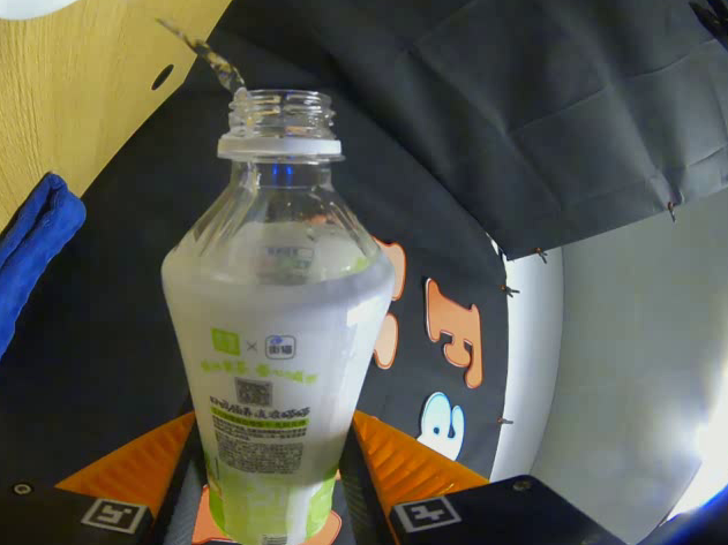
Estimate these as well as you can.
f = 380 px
(1) Not the pixel distance, the real one: how far is the spot at pixel (489, 107) from the spot at pixel (500, 157)?
Solution: 187 mm.
(2) How far back from the lens is the spot at pixel (450, 496)?
Solution: 76 mm.
(3) The spot at pixel (226, 239) or the spot at pixel (103, 212), which one's closer?
Solution: The spot at pixel (226, 239).
